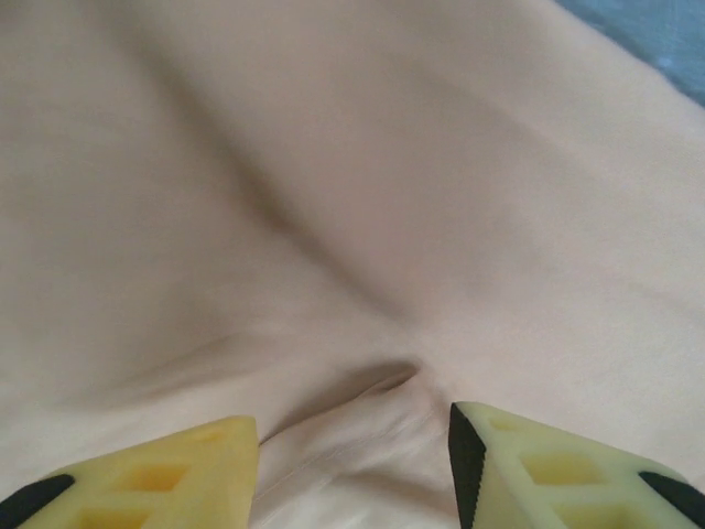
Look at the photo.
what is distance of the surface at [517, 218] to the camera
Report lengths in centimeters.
12.3 cm

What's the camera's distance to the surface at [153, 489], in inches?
2.9 in

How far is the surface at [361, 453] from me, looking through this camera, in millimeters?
136 mm

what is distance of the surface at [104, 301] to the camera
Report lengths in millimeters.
110 mm

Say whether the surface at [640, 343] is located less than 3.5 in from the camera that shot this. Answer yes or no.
no

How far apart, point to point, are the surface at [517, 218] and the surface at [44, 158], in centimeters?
12.1 cm

